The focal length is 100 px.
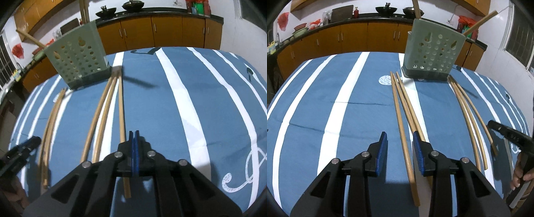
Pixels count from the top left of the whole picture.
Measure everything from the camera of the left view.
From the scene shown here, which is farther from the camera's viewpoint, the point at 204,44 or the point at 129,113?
the point at 204,44

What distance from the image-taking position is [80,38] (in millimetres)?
150

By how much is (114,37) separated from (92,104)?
1301 mm

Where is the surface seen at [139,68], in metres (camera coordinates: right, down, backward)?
(0.017, -0.100, -0.243)

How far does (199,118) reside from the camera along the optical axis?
0.438 feet

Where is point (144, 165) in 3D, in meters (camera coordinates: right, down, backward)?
(0.009, 0.043, -0.069)

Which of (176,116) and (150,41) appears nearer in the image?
(176,116)

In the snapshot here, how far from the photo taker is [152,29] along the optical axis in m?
1.008

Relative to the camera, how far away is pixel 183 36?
1.027 m

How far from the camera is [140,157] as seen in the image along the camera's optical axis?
0.077 m

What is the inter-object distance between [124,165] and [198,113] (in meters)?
0.135

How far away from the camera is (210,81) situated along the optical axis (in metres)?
0.175

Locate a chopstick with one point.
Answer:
(121, 113)

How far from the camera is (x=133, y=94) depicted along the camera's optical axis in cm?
18.9

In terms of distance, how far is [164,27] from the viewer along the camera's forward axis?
0.968 metres

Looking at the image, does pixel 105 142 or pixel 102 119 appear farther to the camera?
pixel 102 119

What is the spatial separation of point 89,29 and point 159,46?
4.462ft

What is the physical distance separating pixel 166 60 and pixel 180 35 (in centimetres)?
129.8
